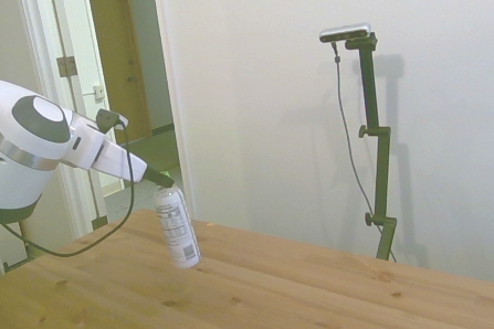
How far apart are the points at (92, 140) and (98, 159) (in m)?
0.032
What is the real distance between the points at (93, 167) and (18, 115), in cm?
14.4
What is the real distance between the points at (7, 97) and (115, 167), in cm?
18.4
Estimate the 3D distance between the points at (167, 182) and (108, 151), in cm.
17.1
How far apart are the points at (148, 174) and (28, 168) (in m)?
0.239
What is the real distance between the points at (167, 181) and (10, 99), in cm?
31.0
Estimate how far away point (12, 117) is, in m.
0.579
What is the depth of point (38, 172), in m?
0.602
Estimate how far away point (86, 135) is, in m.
0.678
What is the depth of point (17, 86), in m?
0.666
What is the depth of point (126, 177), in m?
0.691
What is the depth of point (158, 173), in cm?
80.0
